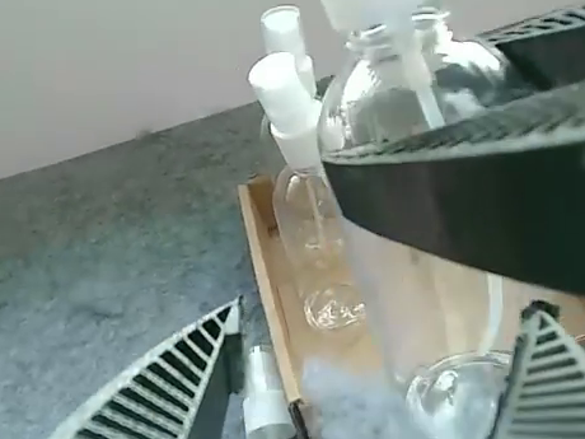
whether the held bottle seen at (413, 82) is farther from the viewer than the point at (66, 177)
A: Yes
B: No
B

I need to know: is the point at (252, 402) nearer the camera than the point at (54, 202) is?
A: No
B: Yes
B

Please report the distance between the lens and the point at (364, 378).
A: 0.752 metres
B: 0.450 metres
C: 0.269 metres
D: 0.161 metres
C

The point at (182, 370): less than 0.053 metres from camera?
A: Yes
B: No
B

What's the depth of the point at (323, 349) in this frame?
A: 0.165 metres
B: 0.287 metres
B

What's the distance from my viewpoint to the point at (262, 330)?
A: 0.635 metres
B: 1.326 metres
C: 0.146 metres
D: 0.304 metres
D

